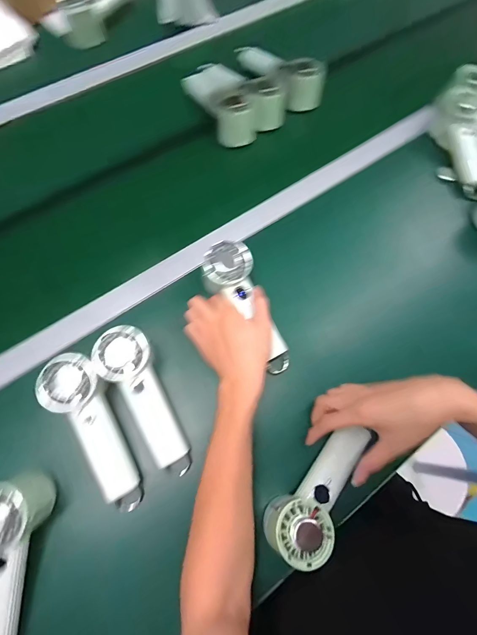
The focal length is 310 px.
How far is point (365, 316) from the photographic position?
0.671 metres

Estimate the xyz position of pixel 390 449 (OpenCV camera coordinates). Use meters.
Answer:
(0.159, 0.138, 0.325)

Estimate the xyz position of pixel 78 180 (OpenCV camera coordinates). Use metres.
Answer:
(-0.352, -0.301, 0.684)

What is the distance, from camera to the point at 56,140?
2.159 feet

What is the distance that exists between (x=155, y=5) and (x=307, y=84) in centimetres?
36.7

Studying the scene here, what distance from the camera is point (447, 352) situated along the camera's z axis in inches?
21.96

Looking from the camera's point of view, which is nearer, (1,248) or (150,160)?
(1,248)

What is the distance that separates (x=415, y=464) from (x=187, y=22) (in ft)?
4.742

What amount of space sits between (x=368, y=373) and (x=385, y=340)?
0.089 metres

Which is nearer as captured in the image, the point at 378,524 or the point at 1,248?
the point at 378,524

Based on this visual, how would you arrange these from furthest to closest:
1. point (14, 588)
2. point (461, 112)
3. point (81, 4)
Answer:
point (81, 4) → point (461, 112) → point (14, 588)

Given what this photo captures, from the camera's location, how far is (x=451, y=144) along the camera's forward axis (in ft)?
1.956

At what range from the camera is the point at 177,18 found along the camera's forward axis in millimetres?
659

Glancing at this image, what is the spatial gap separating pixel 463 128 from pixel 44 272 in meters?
0.846

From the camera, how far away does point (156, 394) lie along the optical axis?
1.291 feet

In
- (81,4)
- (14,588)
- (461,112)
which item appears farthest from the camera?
(81,4)

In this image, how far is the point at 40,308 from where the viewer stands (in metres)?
0.627

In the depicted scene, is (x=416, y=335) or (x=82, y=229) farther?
(x=82, y=229)

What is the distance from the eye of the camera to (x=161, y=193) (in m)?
0.752

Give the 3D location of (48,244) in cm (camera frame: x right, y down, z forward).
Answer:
(-39.5, -15.0, 64.5)

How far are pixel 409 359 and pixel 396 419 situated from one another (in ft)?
1.139

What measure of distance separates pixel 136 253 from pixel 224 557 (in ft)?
2.131

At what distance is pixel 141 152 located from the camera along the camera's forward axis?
2.367 feet
